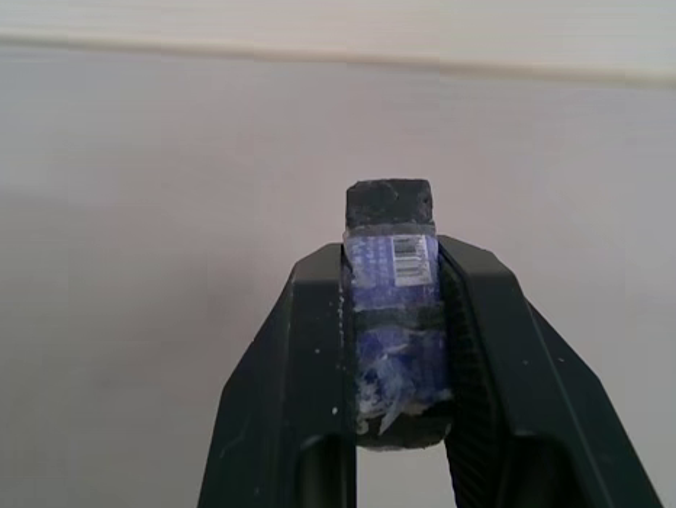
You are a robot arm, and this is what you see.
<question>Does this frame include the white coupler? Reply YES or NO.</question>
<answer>NO.</answer>
<question>Report the point-to-point distance between pixel (482,283) and the small dark block near (389,203). Measure in centimetres. Tell me briefly.</question>
<answer>Straight line: 2.4 centimeters.</answer>
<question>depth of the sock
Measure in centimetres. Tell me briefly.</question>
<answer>I can't see the sock here.</answer>
